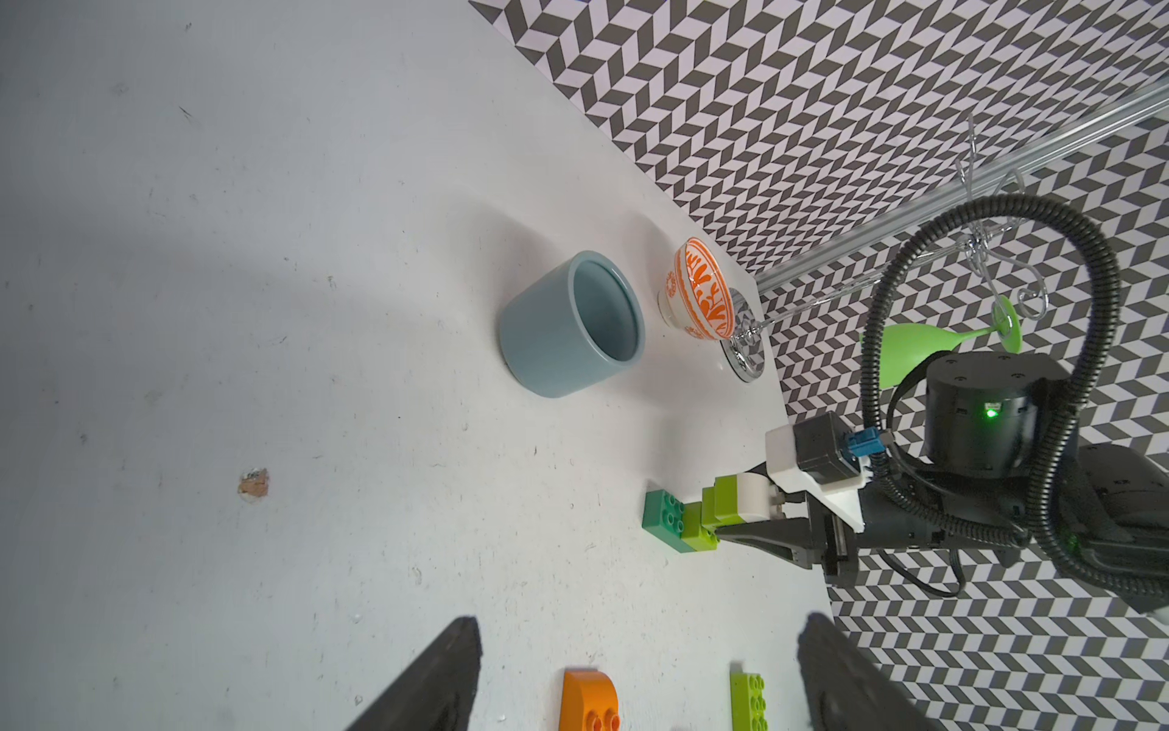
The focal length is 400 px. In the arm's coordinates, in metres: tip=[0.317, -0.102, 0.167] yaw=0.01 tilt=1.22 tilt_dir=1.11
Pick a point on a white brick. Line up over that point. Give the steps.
White brick: at (752, 496)
Going straight down, the gripper lands at: (352, 634)
Gap right in the image ≈ 0.228 m
Gap up in the image ≈ 0.091 m
Image right, in the arm's axes = (cos(yaw), sin(yaw)) = (cos(0.01), sin(0.01)) = (1.000, 0.010)
Image up, in the arm's axes = (-sin(yaw), cos(yaw)) = (-0.010, 1.000)
Move = gap right × image right + gap up × image up = 0.228 × (1.000, 0.010) + 0.091 × (-0.010, 1.000) = (0.227, 0.093) m
Goal = tip + move = (0.317, -0.102) + (0.227, 0.093) = (0.544, -0.009) m
Length of the move = √(0.227² + 0.093²) = 0.245 m
Already lined up (within 0.02 m)? 0.245 ≥ 0.02, so no
